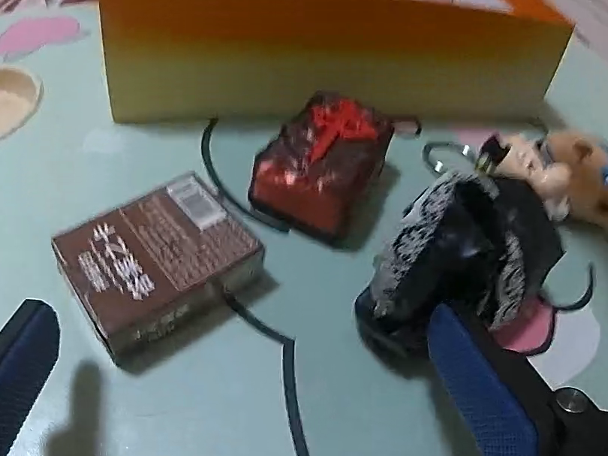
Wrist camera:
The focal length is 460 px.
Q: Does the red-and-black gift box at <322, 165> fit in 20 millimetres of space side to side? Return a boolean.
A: false
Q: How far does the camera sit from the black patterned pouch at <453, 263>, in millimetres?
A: about 111 millimetres
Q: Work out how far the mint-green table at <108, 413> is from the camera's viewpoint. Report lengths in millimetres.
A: about 115 millimetres
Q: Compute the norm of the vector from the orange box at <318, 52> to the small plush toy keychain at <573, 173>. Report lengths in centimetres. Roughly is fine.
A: about 13 centimetres
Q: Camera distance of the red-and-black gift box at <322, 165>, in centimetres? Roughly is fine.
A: about 16 centimetres
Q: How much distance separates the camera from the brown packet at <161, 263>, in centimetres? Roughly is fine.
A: about 13 centimetres
